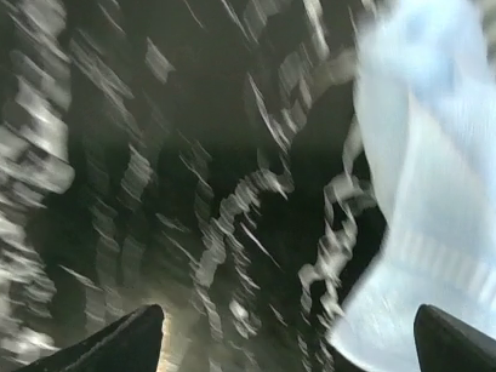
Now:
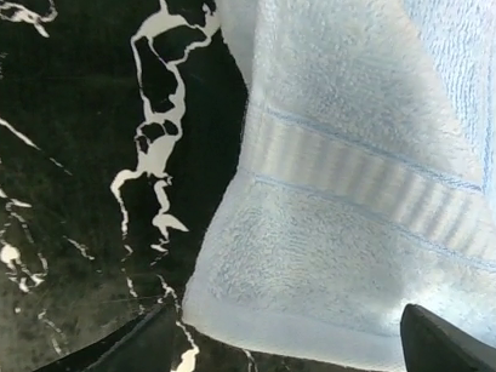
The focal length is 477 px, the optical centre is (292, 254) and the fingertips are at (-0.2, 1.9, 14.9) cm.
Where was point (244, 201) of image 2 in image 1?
[382, 278]
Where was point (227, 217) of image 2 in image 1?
[370, 286]
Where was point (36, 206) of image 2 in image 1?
[261, 288]
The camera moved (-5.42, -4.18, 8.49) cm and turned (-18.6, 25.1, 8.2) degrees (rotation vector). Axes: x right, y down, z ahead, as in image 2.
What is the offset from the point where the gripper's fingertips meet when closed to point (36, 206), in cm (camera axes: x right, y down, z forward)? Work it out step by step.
Same point in image 1: (261, 288)
Lens distortion: small
Without the rotation = (261, 288) rotated by (18.6, -25.1, -8.2) degrees = (17, 144)
Parallax in y = 144 − 206 = -62 px
Pixels from centre = 144 − 254 = -110 px
Depth = (focal length × move down − pixels from centre × move ahead) / parallax = (477 × (-4.18) − (-110) × 8.49) / (-62) = (-1993.86 − (-933.9)) / (-62) = -1059.96 / (-62) = 17.1 cm
Right of the camera = (x − centre x) × depth / focal length = (36 − 292) × 17.1 / 477 = -9.2 cm
Down from the camera = (y − centre y) × depth / focal length = (206 − 254) × 17.1 / 477 = -1.7 cm
From the fingertips = (right, down, depth) − fingertips = (-9.2, -1.7, 17.1) − (-0.2, 1.9, 14.9) = (-9.0, -3.6, 2.2) cm
Would closing now pinch that exact spot? no
